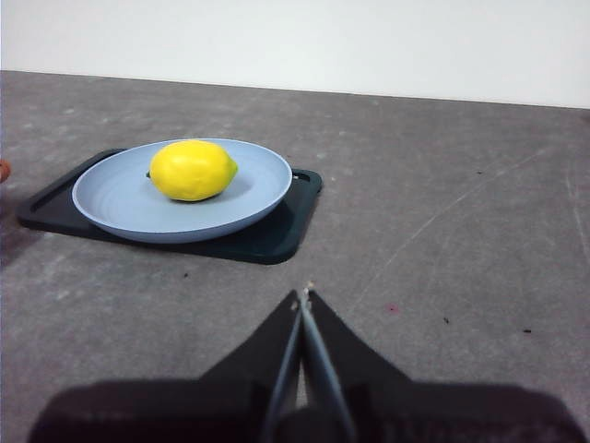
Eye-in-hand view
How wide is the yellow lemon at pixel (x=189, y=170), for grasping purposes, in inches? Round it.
2in
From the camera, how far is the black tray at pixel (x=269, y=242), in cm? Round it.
36cm
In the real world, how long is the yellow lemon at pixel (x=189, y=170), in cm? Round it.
8cm
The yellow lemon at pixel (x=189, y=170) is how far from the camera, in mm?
381mm
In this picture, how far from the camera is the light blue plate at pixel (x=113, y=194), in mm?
414mm
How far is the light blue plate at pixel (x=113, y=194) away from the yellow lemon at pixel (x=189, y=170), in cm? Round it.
9cm
